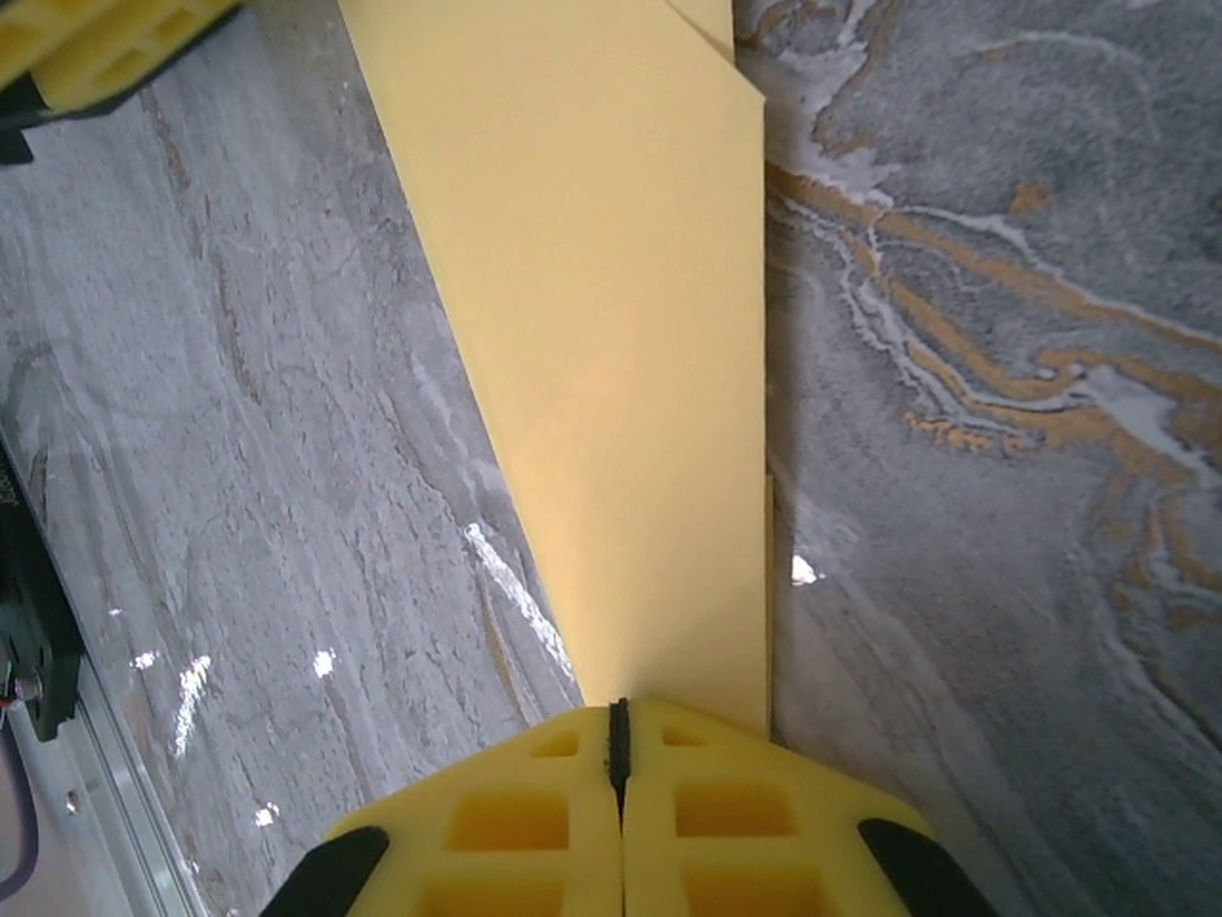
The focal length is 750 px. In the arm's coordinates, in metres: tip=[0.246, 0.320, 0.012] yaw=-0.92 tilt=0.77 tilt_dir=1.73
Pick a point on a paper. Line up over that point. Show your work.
Paper: pixel (575, 142)
Spot straight below the gripper: (639, 731)
Offset right in the image ≈ -0.003 m
Offset up in the image ≈ 0.073 m
Image right, in the arm's axes = (cos(yaw), sin(yaw)) = (cos(-0.92), sin(-0.92)) = (0.606, -0.796)
Image up, in the arm's axes = (-sin(yaw), cos(yaw)) = (0.796, 0.606)
Move = offset right · image right + offset up · image up = -0.003 · (0.606, -0.796) + 0.073 · (0.796, 0.606) = (0.056, 0.047) m
Target = tip + move = (0.246, 0.320) + (0.056, 0.047) = (0.302, 0.367) m
Distance to move = √(0.056² + 0.047²) = 0.073 m
Lined up to begin with (within 0.02 m)? 0.073 ≥ 0.02, so no
